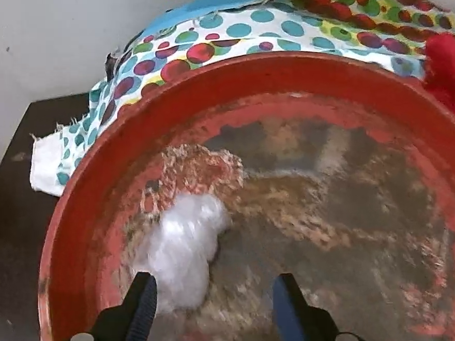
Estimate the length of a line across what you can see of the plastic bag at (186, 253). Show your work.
Real size ≈ 3.8 cm
Edges: (146, 240), (208, 261)
Size in the image = √((208 − 146)² + (261 − 240)²) = 65 px
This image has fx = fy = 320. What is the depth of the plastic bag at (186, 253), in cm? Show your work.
Distance = focal length × real size / size in the image = 320 × 3.8 / 65 = 18.7 cm
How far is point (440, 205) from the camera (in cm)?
19.2
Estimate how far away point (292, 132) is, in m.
0.244
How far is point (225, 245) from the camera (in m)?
0.212
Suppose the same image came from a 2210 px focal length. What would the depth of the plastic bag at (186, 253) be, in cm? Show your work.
Distance = focal length × real size / size in the image = 2210 × 3.8 / 65 = 129.2 cm
